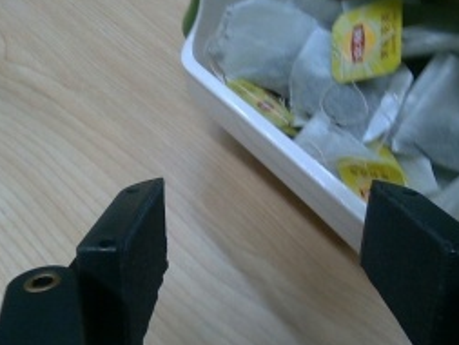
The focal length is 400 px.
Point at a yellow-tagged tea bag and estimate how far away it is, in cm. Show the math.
Pixel: (367, 28)
Opposite edges: (367, 4), (367, 77)
Size in the image = 77 - 4 = 73 px
Actual size ≈ 2.9 cm
Depth = focal length * actual size / size in the image = 400 * 2.9 / 73 = 15.9 cm
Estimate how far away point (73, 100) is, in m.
0.246
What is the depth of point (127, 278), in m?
0.073
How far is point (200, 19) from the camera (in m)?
0.167
